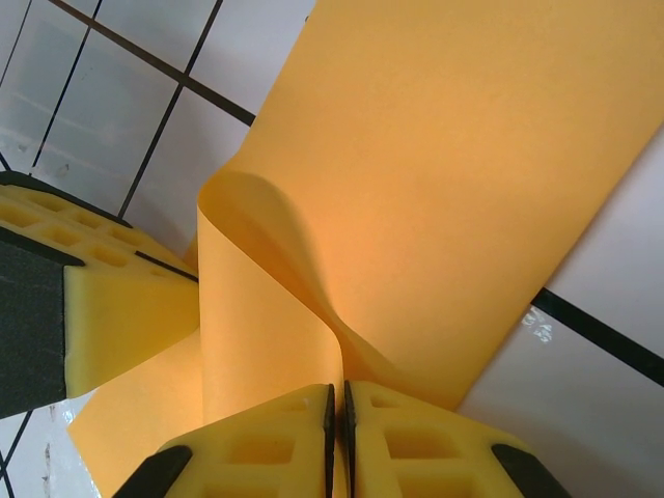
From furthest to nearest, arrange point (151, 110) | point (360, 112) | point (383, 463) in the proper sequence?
point (151, 110) > point (360, 112) > point (383, 463)

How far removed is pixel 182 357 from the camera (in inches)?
5.16

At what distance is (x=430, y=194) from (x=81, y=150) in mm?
178

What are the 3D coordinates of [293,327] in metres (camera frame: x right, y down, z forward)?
(-0.010, 0.019, 0.106)

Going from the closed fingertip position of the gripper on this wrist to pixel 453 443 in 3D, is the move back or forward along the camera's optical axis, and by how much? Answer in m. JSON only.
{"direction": "back", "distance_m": 0.027}

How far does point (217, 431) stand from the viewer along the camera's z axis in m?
0.068

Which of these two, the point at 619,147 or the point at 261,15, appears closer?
the point at 619,147

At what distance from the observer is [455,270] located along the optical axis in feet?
0.290

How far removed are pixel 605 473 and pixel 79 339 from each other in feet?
0.372

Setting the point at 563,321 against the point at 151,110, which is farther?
the point at 151,110

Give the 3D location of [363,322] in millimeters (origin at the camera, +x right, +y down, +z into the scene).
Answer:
(8, 16, 98)

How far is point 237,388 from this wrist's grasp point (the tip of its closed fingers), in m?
0.032

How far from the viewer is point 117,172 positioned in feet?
0.568

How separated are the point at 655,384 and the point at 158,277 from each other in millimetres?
113

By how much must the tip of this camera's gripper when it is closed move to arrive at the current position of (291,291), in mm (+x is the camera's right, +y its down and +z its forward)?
(-13, -24, 16)

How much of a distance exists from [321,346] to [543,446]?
0.051 meters

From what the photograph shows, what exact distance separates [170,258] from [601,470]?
0.122 metres

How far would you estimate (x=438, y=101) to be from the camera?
96 mm

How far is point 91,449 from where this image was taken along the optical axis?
0.508 feet

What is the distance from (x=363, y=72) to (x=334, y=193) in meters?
0.034

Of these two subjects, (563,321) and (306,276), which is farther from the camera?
(306,276)

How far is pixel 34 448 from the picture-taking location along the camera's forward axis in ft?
0.593

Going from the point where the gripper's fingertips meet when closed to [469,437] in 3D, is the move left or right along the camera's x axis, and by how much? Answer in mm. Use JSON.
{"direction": "right", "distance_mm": 20}

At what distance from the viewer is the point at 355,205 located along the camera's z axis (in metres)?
0.104

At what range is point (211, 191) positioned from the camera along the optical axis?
13.0cm

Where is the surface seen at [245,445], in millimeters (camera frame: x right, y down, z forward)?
(-15, 33, 69)

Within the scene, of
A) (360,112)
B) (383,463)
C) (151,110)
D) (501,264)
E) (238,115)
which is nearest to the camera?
(383,463)
